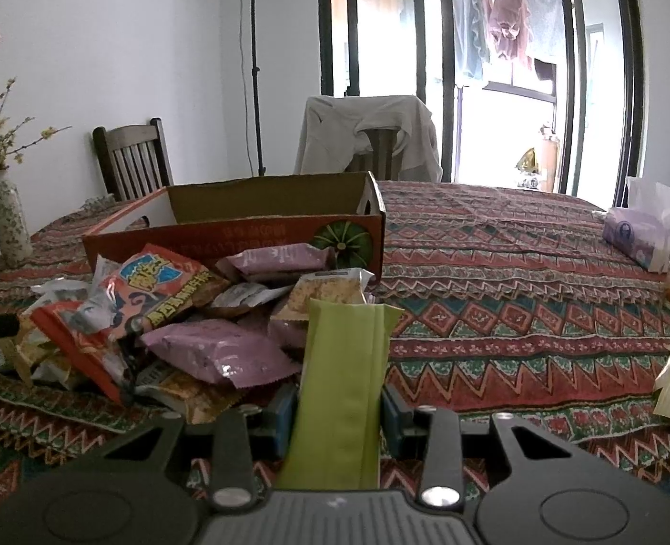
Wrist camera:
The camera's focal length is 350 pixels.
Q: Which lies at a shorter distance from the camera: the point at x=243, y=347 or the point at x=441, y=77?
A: point at x=243, y=347
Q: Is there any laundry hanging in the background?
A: Yes, near the window.
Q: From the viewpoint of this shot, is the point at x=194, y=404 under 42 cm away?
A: yep
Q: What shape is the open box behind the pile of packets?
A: The box is rectangular, with low sides.
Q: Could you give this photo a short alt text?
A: A gripper's view of a green packet and a heap of snacks in front of an open box on a patterned tablecloth.
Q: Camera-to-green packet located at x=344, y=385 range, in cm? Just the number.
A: 12.4
